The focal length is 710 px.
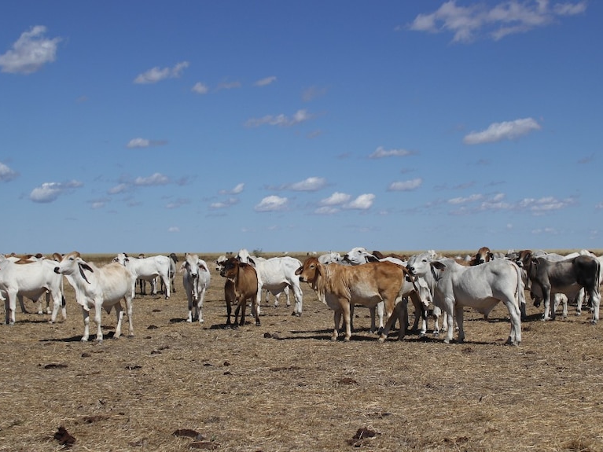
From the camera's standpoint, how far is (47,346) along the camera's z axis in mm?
16843

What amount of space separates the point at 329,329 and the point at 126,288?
5.65m

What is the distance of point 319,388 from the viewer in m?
11.2

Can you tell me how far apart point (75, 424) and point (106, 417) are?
438 millimetres

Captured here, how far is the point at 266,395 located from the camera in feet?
35.5

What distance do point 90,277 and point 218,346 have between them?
364 cm

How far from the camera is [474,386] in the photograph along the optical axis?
11150mm

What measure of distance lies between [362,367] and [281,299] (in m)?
21.4

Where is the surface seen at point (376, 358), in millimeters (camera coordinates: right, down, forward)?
(1485, 2615, 13946)

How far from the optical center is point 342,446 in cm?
818

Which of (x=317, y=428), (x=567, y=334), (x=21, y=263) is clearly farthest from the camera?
(x=21, y=263)

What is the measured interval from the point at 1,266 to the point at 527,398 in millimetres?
17867

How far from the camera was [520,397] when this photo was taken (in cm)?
1026

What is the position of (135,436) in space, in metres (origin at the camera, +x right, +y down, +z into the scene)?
(-2.04, 2.59, 8.72)

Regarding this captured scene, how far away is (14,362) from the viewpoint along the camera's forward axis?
14.5 metres

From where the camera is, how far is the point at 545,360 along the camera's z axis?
44.2 ft

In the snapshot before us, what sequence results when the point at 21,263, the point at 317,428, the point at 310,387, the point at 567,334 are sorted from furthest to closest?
1. the point at 21,263
2. the point at 567,334
3. the point at 310,387
4. the point at 317,428

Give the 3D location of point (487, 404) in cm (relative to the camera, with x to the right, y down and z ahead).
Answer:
(259, 249, 988)

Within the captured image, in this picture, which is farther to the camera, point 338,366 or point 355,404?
point 338,366

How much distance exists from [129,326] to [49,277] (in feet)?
15.5

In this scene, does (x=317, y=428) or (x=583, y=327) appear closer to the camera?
(x=317, y=428)

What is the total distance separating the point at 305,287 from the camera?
136 feet

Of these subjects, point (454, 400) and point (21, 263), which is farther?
point (21, 263)
